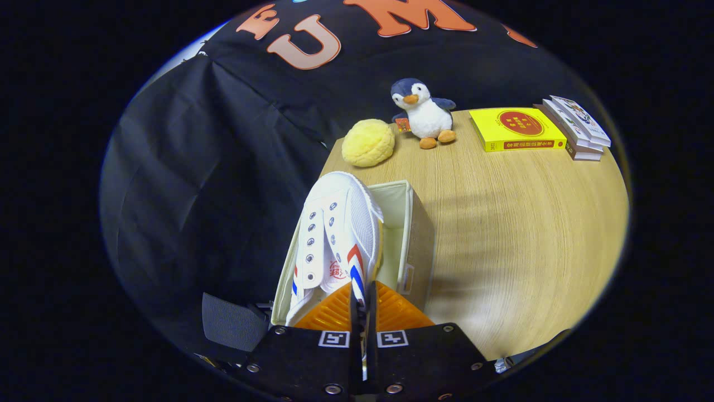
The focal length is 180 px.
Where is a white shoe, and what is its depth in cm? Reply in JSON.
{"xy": [335, 240], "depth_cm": 14.7}
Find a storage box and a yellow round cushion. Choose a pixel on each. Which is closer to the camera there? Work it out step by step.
Storage box: pixel (414, 235), depth ≈ 20.8 cm
Yellow round cushion: pixel (368, 143), depth ≈ 44.8 cm
Comparison: 20.8 < 44.8
Answer: storage box
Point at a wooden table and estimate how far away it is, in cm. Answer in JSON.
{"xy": [519, 223], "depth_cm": 25.0}
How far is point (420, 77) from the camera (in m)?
0.471
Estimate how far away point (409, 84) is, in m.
0.333
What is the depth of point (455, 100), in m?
0.510
